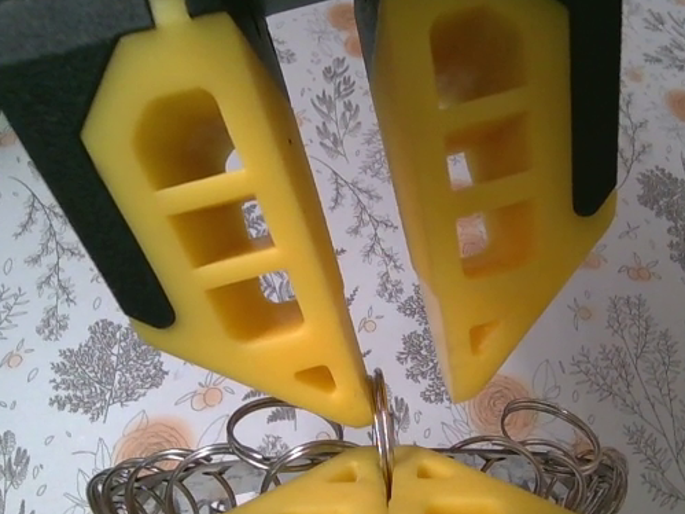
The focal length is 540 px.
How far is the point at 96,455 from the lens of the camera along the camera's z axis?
288mm

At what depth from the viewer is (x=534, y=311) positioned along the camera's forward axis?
0.075m

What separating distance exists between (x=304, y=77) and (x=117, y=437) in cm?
29.7

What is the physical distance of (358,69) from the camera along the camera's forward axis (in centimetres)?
44.7

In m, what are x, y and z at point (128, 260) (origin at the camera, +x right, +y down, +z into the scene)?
(-0.026, 0.000, 0.068)

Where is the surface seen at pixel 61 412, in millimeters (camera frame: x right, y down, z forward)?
(-153, 85, 299)

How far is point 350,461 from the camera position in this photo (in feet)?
0.272

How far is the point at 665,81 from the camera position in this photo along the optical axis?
0.457m

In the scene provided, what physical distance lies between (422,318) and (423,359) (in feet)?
0.089

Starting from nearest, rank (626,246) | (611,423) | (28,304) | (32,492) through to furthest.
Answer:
(32,492) → (611,423) → (28,304) → (626,246)

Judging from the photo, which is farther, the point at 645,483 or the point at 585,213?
the point at 645,483

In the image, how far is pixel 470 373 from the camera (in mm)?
79

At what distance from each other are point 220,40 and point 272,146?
0.013m

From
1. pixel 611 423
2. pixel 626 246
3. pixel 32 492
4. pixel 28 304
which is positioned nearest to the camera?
pixel 32 492

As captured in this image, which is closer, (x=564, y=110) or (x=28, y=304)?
(x=564, y=110)

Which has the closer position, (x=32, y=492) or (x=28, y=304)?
(x=32, y=492)

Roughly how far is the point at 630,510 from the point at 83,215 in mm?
318

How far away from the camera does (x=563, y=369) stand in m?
0.319

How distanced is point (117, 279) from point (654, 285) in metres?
0.371

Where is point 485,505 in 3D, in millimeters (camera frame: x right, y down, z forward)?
(19, 33, 69)

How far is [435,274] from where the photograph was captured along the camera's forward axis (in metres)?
0.073

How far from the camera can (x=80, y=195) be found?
6.5 centimetres
